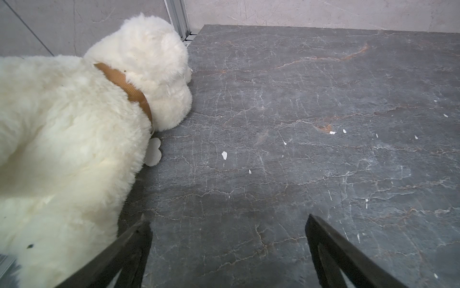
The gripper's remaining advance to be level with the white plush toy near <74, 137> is 3.7 centimetres.
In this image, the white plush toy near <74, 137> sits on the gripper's left.
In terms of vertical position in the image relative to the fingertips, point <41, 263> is further down.
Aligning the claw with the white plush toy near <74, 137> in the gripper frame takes 10.7 centimetres to the left and 3.8 centimetres up.
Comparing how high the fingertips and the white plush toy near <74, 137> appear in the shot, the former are lower.
